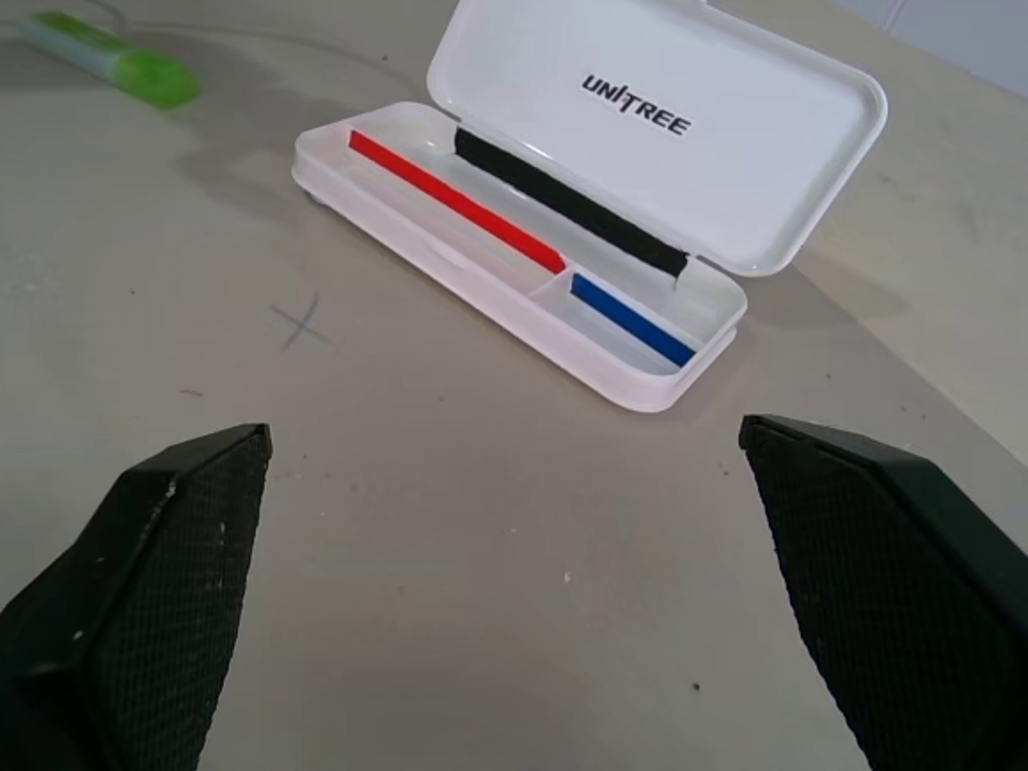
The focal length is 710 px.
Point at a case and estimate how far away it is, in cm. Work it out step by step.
Pixel: (588, 210)
Opposite edges: (445, 37), (782, 267)
Span in pixels = √((782 - 445)² + (267 - 37)²) = 408 px
Real span ≈ 17.7 cm
Distance = focal length · real span / span in pixels = 710 · 17.7 / 408 = 30.8 cm
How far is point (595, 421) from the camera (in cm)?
22.6
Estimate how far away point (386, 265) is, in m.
0.267
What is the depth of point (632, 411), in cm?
23.1
